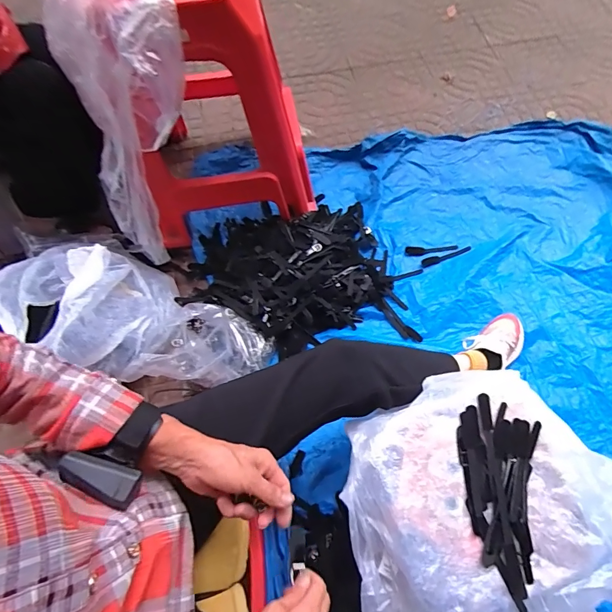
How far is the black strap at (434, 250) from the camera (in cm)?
102.2
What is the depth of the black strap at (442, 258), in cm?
101.4
